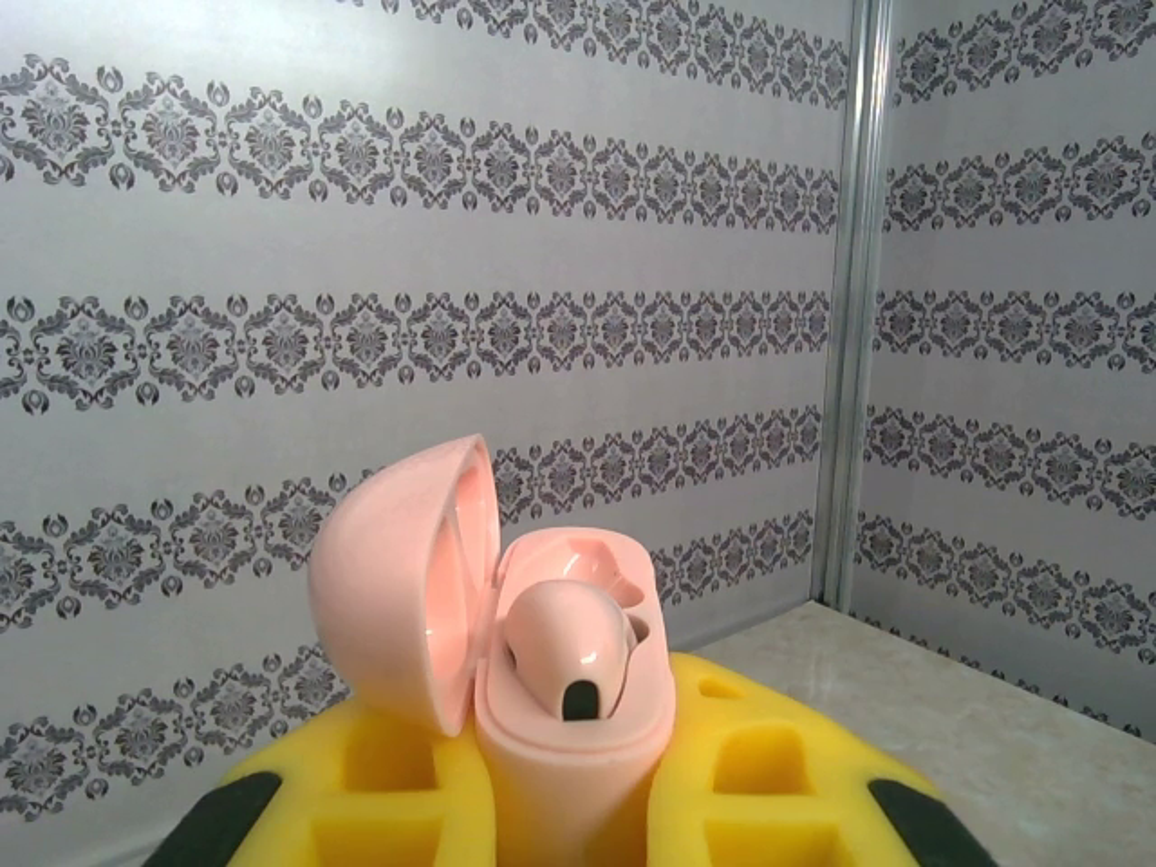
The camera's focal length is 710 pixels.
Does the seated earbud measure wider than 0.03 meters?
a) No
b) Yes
a)

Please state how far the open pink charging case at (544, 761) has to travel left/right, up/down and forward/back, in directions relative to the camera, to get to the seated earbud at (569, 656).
Right by 0.002 meters, then up by 0.009 meters, then forward by 0.003 meters

